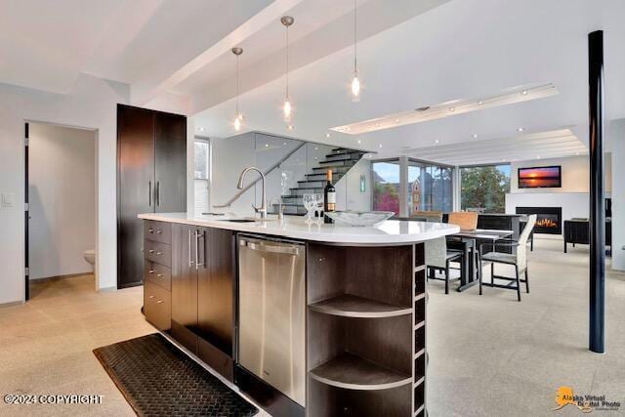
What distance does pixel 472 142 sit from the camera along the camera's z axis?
7.59 m

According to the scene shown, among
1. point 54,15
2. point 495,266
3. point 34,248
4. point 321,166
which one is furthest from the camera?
point 321,166

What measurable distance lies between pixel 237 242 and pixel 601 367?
2609 millimetres

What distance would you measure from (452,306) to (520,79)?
99.2 inches

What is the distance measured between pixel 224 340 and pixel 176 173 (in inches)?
131

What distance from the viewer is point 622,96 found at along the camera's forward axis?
4.35m

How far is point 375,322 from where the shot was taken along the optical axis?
5.94 ft

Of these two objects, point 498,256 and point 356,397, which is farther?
point 498,256

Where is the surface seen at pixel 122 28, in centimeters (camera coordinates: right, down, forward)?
(-173, -164, 308)

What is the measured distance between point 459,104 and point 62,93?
17.3 feet

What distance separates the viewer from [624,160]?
546 centimetres

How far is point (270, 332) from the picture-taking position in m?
1.87

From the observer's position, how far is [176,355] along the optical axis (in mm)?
2514

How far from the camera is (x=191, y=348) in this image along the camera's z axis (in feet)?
8.34

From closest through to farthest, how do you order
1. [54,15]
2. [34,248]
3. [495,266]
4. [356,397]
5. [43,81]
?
[356,397] < [54,15] < [43,81] < [34,248] < [495,266]

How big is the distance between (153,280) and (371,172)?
26.9 feet

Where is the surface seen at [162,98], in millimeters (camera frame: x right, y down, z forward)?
(-2104, -1549, 4730)

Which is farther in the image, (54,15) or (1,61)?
(1,61)

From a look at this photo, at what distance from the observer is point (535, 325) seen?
10.1ft

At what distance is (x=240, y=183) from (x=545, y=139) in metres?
7.55

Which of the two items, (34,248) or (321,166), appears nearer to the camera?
(34,248)

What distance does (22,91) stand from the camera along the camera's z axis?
12.3 feet

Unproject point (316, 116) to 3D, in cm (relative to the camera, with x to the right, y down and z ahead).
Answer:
(7, -142, 522)
